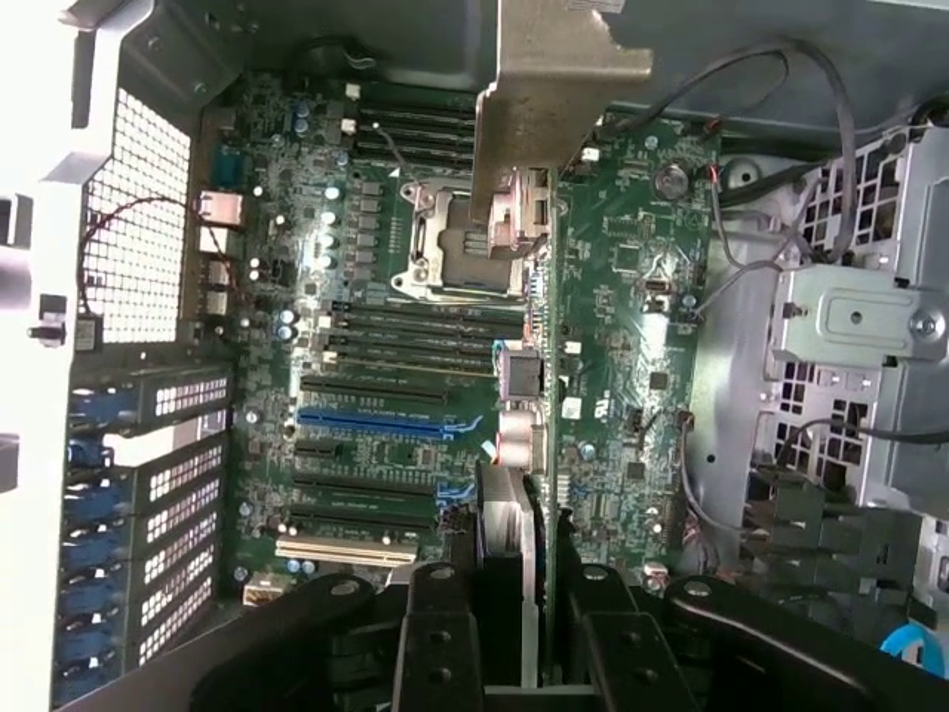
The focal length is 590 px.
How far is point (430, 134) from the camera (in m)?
0.355
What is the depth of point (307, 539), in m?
0.362
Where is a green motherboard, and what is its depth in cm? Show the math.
Position in the image: (371, 404)
Opposite edges: (228, 326), (691, 369)
Size in the image = √((691 - 228)² + (369 - 326)²) = 465 px
True size ≈ 29.0 cm
Distance = focal length × true size / size in the image = 590 × 29.0 / 465 = 36.8 cm
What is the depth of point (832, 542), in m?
0.297
